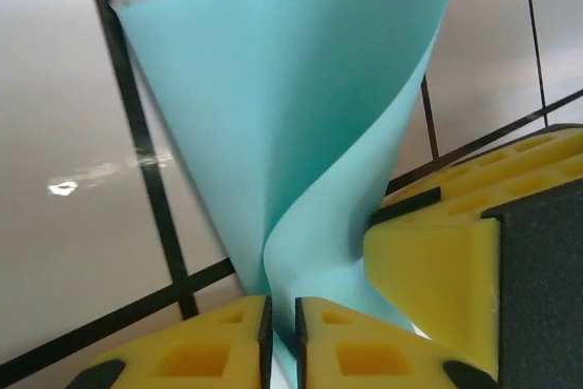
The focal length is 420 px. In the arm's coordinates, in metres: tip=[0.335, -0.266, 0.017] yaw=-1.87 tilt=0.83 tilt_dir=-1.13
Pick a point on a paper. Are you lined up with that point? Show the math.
Paper: pixel (284, 69)
Spot straight below the gripper: (271, 310)
Gap right in the image ≈ 0.003 m
Gap up in the image ≈ 0.057 m
Image right, in the arm's axes = (cos(yaw), sin(yaw)) = (cos(-1.87), sin(-1.87)) = (-0.295, -0.956)
Image up, in the arm's axes = (-sin(yaw), cos(yaw)) = (0.956, -0.295)
Move = gap right × image right + gap up × image up = 0.003 × (-0.295, -0.956) + 0.057 × (0.956, -0.295) = (0.054, -0.020) m
Goal = tip + move = (0.335, -0.266) + (0.054, -0.020) = (0.389, -0.286) m
Distance to move = √(0.054² + (-0.020)²) = 0.058 m
Lined up (within 0.02 m)? 0.058 ≥ 0.02, so no
